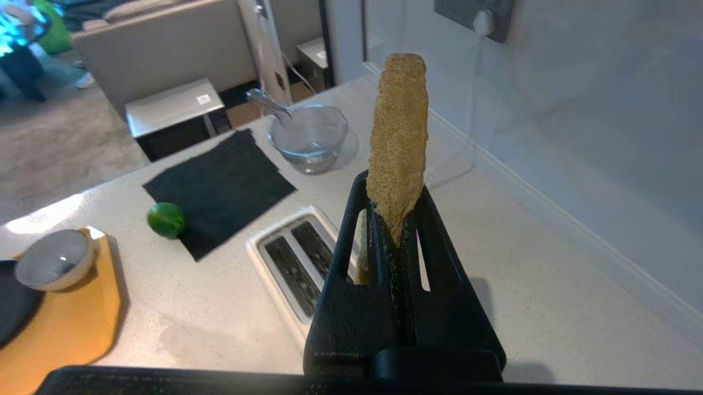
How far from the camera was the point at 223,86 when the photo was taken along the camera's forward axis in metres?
2.287

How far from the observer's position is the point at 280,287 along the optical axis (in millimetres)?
455

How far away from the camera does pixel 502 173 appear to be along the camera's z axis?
2.391 ft

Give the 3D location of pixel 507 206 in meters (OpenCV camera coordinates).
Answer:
(0.312, 0.015, 0.718)

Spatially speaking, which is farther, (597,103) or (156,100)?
(156,100)

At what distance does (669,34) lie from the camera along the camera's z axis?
400 mm

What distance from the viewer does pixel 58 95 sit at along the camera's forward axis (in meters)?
2.550

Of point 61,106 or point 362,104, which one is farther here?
point 61,106

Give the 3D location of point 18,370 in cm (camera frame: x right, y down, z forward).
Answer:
(-52.9, 27.1, 55.6)

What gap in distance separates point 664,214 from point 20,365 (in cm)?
100.1

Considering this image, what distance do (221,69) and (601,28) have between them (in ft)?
7.150

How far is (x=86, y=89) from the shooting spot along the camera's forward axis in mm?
2574

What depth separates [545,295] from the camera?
0.596 meters

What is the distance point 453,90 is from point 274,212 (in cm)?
45.9

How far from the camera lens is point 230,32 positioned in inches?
82.71

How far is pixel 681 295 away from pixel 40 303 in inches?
41.64

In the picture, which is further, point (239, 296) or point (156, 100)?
point (156, 100)

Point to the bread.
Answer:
(399, 137)
